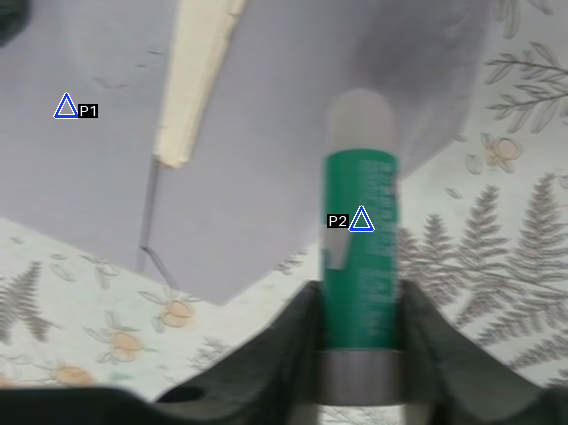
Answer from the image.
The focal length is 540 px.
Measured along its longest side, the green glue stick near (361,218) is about 8 cm.
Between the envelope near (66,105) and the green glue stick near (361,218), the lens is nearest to the green glue stick.
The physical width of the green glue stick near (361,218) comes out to 2 cm.
